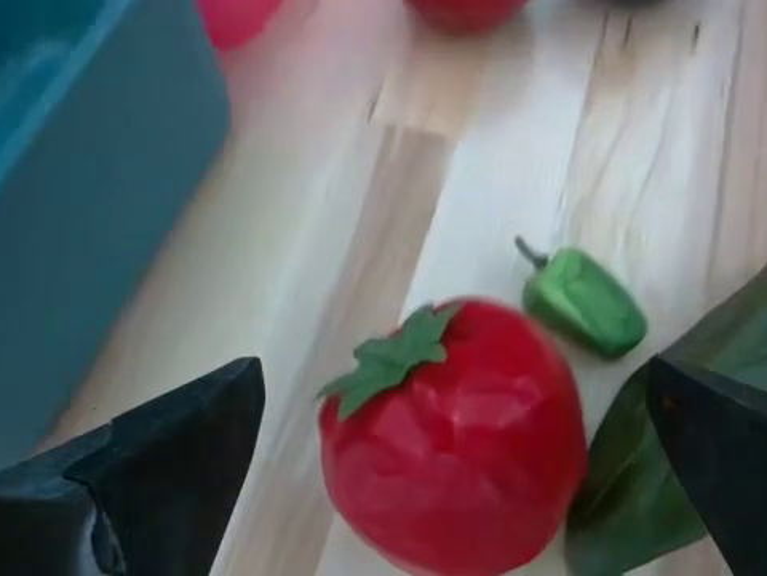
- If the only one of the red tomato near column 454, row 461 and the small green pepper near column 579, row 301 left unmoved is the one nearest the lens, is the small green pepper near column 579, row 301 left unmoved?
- no
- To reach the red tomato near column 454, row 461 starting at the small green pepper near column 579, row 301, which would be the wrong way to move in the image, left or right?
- right
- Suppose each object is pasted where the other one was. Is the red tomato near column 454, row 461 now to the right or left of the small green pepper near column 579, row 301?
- right
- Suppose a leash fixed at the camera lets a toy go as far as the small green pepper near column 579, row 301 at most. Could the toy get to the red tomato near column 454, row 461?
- yes
